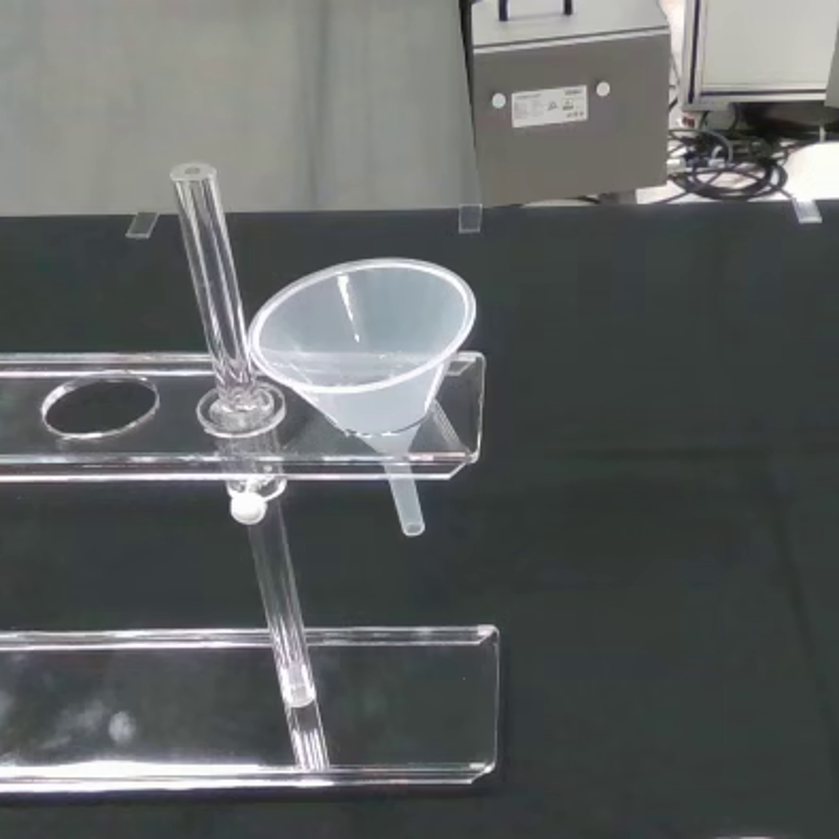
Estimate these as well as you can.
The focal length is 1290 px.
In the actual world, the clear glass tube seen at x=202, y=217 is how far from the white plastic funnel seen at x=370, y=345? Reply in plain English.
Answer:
A straight line from the clear glass tube seen at x=202, y=217 to the white plastic funnel seen at x=370, y=345 would be 91 mm long.
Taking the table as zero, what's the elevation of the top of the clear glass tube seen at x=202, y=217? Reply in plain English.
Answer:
The top of the clear glass tube seen at x=202, y=217 is 285 mm above the table.
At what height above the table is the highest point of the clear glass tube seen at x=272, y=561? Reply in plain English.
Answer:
The top of the clear glass tube seen at x=272, y=561 is 118 mm above the table.
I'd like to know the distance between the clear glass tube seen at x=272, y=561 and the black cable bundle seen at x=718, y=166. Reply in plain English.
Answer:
Going straight from the clear glass tube seen at x=272, y=561 to the black cable bundle seen at x=718, y=166 covers 1925 mm.
